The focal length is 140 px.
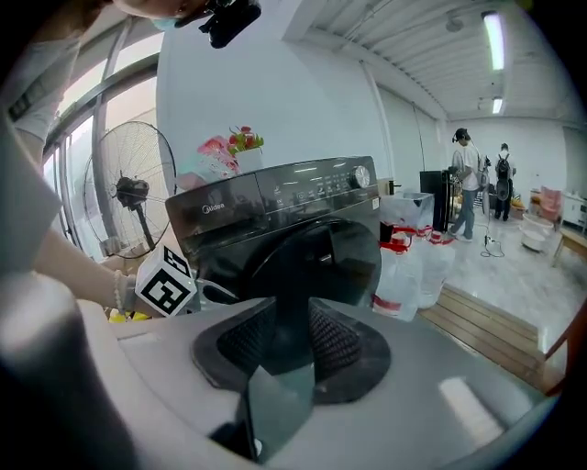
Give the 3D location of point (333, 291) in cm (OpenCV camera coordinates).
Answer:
(11.8, 17.0, 36.9)

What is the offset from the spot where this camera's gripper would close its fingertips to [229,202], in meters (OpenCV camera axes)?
(-0.120, -0.113, 0.159)

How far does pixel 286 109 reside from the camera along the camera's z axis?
0.898m

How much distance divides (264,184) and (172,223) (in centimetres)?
21.4

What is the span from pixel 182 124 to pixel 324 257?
123.0 centimetres

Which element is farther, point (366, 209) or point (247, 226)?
point (366, 209)

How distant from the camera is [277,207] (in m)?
0.297

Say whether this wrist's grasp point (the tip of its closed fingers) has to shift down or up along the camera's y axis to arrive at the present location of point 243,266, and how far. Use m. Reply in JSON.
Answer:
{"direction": "down", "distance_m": 0.027}

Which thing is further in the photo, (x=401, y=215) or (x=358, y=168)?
(x=401, y=215)

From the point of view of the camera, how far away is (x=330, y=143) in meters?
1.096

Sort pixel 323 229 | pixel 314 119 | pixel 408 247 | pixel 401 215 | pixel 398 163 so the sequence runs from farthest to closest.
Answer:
pixel 398 163 > pixel 401 215 > pixel 314 119 > pixel 408 247 > pixel 323 229

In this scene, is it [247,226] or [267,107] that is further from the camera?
[267,107]

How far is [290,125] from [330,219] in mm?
1017

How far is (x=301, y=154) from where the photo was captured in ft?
3.385

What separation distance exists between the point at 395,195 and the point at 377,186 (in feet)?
4.417

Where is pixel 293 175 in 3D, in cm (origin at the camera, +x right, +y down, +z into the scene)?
(0.4, -12.5, 29.6)

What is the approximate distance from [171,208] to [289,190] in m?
0.257

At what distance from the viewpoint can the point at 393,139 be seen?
1558 mm

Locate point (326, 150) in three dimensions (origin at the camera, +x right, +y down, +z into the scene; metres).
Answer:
(0.298, -0.717, 1.093)

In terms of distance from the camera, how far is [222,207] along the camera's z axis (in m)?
0.263

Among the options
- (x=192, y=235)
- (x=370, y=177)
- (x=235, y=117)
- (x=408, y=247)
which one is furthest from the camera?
(x=235, y=117)

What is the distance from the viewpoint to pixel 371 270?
41.4 cm

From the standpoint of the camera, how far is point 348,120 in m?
1.103

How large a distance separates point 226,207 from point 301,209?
0.164 metres

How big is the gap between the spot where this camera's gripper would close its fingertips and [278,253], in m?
0.199

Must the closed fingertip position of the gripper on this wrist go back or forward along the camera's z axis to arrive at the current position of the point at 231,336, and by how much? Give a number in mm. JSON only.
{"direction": "back", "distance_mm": 45}

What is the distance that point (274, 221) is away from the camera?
0.991ft
